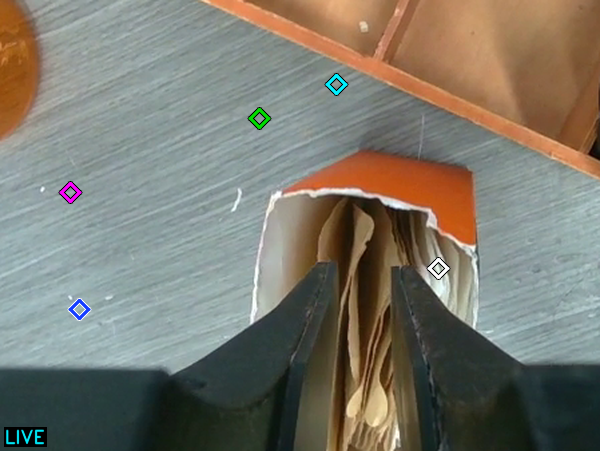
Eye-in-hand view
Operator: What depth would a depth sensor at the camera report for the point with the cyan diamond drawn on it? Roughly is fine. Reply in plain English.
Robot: Estimated at 26cm.
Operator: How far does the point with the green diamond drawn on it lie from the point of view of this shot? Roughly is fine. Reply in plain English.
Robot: Roughly 28cm from the viewpoint.
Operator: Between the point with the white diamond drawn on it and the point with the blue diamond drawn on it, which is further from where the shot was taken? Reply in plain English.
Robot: The point with the blue diamond drawn on it, it's more distant.
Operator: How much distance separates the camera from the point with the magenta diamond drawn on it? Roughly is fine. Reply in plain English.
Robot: Its depth is about 31cm.
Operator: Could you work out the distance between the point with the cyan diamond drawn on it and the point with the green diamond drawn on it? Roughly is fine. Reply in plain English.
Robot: They're about 4cm apart.
